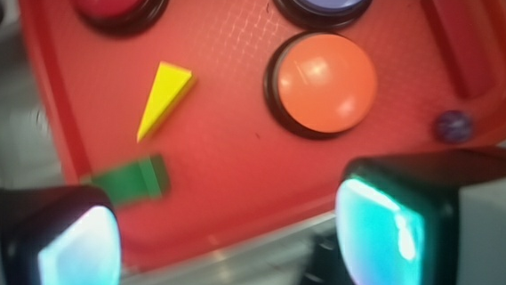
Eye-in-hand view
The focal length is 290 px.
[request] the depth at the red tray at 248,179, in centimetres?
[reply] 23.6
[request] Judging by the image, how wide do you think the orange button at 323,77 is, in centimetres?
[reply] 7.6
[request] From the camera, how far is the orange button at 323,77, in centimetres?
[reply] 20.8
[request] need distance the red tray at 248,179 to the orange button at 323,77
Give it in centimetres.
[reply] 9.9
